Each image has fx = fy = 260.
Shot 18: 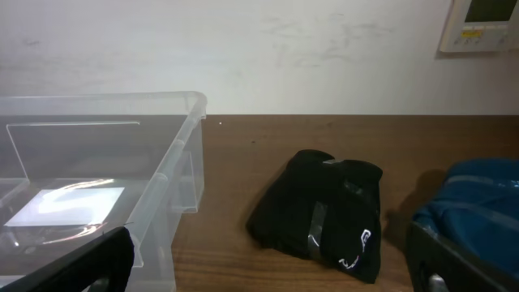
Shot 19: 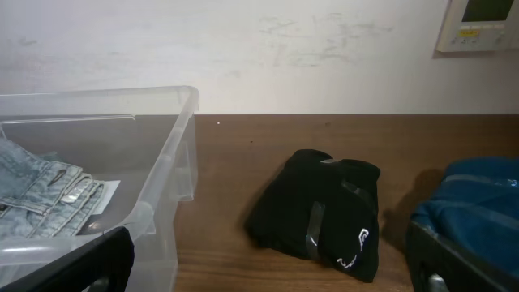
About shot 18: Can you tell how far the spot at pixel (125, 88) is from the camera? 24.4 in
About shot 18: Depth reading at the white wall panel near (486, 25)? 20.5 in
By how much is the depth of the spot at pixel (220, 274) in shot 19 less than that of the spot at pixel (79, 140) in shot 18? 4.3 in
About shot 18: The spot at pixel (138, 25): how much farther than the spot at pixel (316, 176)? 8.9 in
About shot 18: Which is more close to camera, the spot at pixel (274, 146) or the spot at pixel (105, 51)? the spot at pixel (274, 146)
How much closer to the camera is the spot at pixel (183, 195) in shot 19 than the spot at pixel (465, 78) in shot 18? 8.1 in
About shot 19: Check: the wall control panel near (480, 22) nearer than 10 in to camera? no
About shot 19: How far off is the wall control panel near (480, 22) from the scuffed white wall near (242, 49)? 18.9 in
